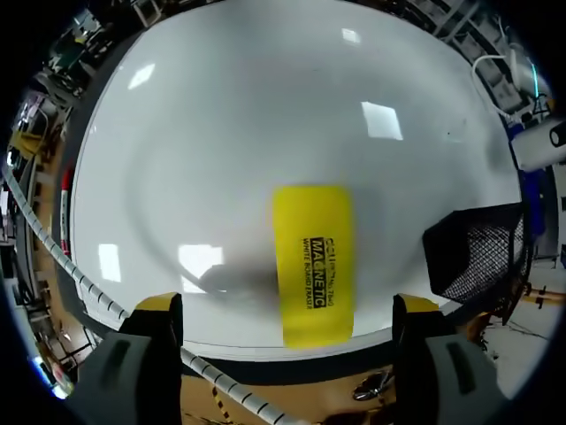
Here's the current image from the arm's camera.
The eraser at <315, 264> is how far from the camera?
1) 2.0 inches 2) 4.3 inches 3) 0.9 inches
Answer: 2) 4.3 inches
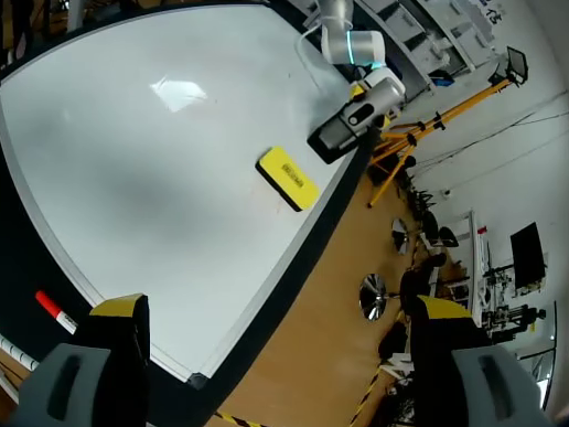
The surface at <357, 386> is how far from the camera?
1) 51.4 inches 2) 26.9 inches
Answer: 1) 51.4 inches
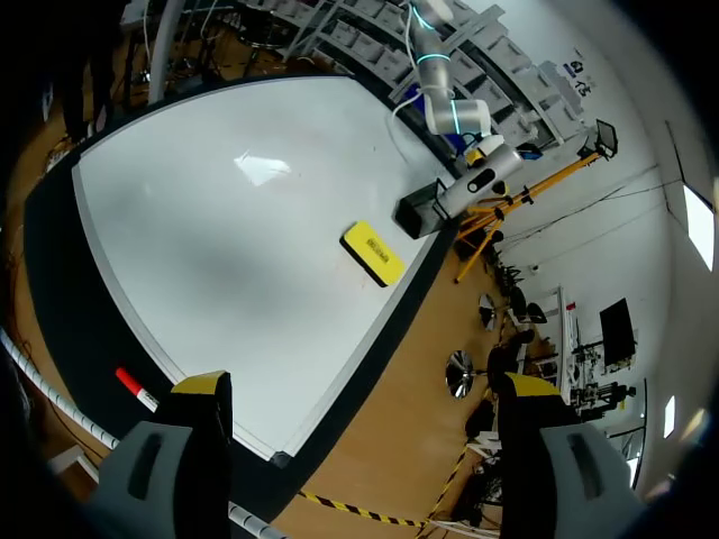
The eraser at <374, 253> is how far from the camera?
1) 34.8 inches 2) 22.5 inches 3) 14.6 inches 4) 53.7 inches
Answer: 3) 14.6 inches
